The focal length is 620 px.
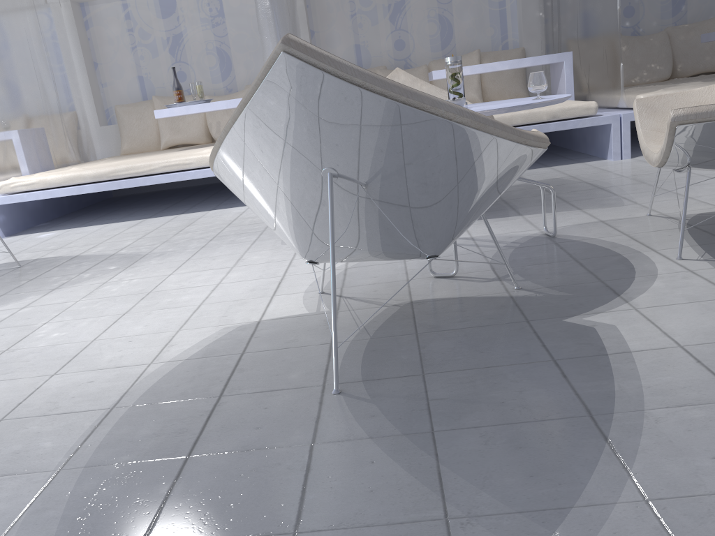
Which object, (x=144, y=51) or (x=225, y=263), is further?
(x=144, y=51)

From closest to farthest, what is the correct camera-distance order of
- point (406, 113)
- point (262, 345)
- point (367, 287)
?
point (406, 113) < point (262, 345) < point (367, 287)

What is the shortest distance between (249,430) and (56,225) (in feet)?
13.5

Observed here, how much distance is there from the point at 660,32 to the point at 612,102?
2059mm

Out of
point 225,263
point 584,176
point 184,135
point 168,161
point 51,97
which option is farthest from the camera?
point 184,135

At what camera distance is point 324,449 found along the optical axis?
1.15m

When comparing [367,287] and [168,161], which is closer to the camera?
[367,287]

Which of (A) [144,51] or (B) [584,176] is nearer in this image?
(B) [584,176]

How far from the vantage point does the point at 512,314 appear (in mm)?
1688

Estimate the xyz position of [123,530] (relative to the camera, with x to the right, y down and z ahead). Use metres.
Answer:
(-0.38, 0.42, 1.00)

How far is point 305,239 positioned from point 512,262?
2.91ft

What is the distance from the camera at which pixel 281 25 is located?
4.62 meters

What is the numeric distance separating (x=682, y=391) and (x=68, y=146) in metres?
5.72

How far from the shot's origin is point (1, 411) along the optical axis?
4.99 ft

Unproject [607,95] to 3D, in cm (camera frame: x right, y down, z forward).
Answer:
(172, -119, 426)

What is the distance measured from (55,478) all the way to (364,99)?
0.95m

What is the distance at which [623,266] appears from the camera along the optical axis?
1958mm

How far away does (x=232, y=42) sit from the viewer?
611 centimetres

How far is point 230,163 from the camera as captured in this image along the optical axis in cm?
150

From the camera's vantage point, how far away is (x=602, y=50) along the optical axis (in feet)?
14.1

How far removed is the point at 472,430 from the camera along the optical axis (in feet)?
3.77

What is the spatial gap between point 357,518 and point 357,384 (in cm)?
47

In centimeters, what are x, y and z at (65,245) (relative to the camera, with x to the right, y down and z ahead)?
(-179, -14, 380)
